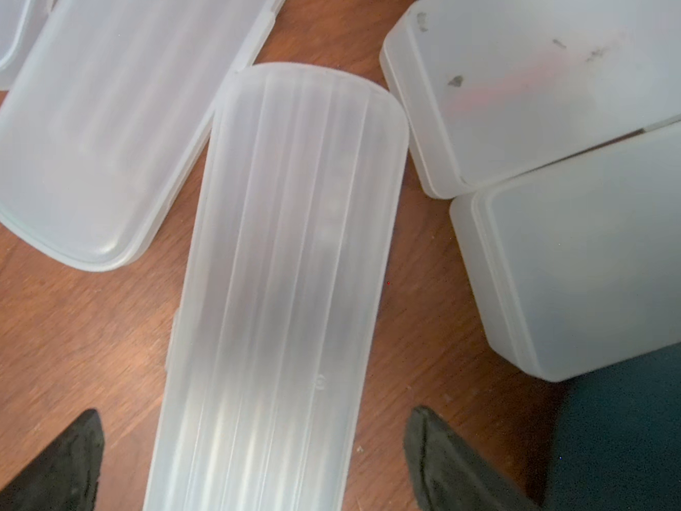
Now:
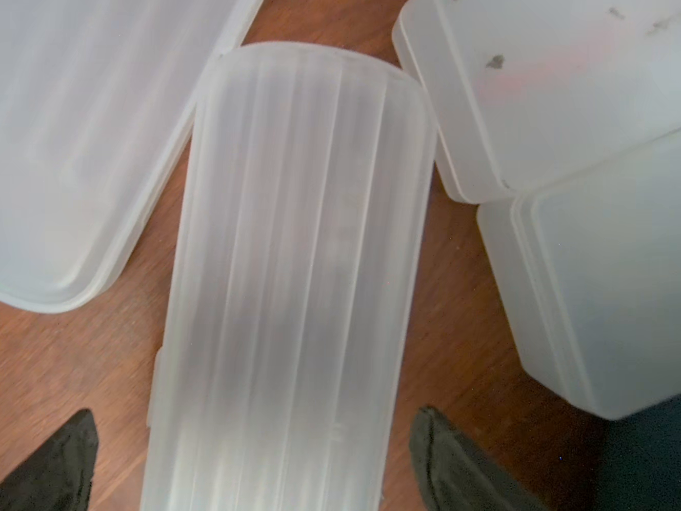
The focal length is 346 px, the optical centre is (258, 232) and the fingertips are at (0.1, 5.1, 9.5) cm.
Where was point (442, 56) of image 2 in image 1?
[414, 75]
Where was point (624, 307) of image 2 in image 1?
[569, 291]
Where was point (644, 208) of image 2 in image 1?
[585, 206]
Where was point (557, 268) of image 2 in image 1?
[508, 254]
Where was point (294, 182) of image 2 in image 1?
[290, 174]
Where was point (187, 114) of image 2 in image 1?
[207, 118]
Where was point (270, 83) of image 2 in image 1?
[274, 95]
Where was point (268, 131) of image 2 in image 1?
[271, 132]
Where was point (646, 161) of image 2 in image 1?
[586, 167]
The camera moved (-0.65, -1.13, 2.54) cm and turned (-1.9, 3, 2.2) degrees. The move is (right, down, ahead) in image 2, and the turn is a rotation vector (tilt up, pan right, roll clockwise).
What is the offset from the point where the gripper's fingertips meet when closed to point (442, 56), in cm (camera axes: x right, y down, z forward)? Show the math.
Same point in image 1: (414, 75)
Lens distortion: small
Corrected for the turn = (414, 75) rotated by (1.9, -3, -2.2) degrees = (389, 59)
Disparity in x = 389 - 442 = -53 px
Pixels from centre = 389 - 258 = 131 px
Depth = (focal length · move right - pixels from centre · move ahead) / disparity = (346 · (-0.65) - 131 · 2.54) / (-53) = (-224.9 - 332.74) / (-53) = -557.64 / (-53) = 10.5 cm
Right of the camera ≈ 5.6 cm
Down from the camera ≈ -5.0 cm
Offset = (right, down, depth) - fingertips = (5.6, -5.0, 10.5) - (0.1, 5.1, 9.5) = (5.5, -10.1, 1.0) cm
Between the fingers? no
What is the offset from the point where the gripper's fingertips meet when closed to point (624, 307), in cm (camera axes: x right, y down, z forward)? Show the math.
Same point in image 1: (569, 291)
Lens distortion: small
Corrected for the turn = (569, 291) rotated by (1.9, -3, -2.2) degrees = (538, 266)
Disparity in x = 538 - 624 = -86 px
Pixels from centre = 538 - 258 = 280 px
Depth = (focal length · move right - pixels from centre · move ahead) / disparity = (346 · (-0.65) - 280 · 2.54) / (-86) = (-224.9 - 711.2) / (-86) = -936.1 / (-86) = 10.9 cm
Right of the camera ≈ 11.6 cm
Down from the camera ≈ 2.2 cm
Offset = (right, down, depth) - fingertips = (11.6, 2.2, 10.9) - (0.1, 5.1, 9.5) = (11.5, -2.9, 1.4) cm
Between the fingers? no
